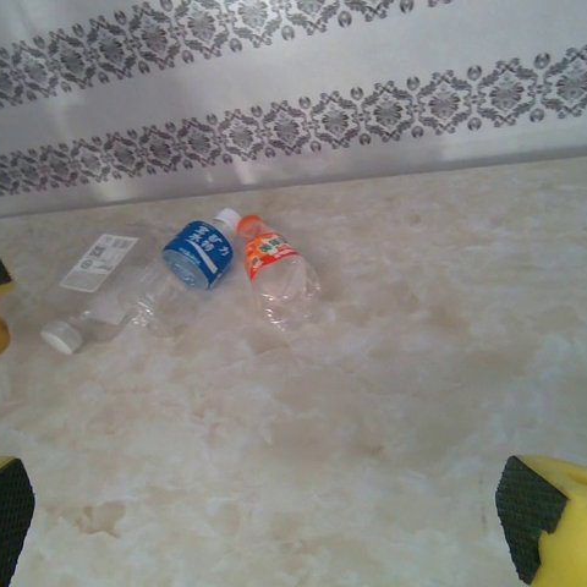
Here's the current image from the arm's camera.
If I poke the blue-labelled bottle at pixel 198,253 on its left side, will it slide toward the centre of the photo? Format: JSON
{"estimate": "yes"}

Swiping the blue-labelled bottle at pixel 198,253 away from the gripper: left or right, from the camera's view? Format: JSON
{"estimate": "left"}

